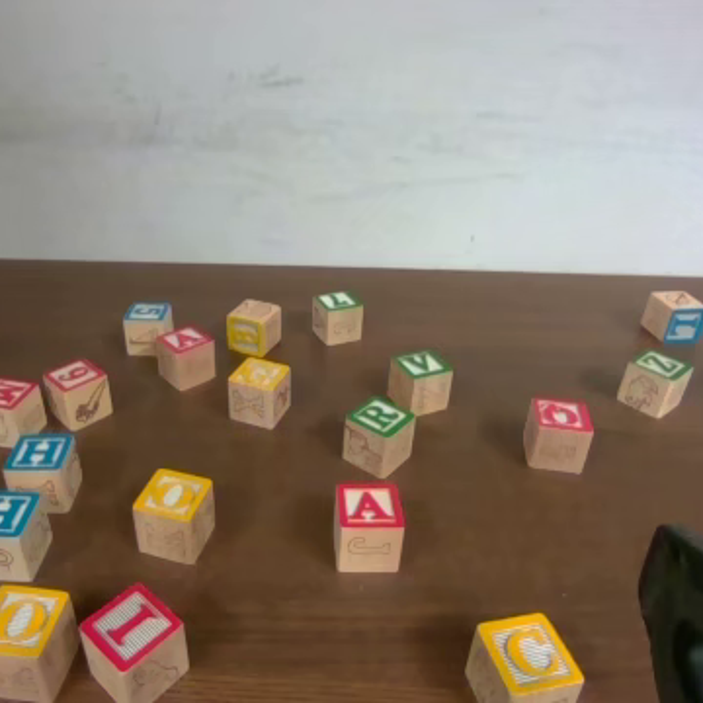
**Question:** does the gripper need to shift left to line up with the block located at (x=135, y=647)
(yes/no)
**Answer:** Yes.

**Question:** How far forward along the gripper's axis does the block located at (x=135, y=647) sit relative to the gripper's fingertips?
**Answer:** Approx. 9.4 cm.

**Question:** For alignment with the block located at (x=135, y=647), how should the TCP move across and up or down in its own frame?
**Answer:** Left by 5.7 cm, down by 13.2 cm.

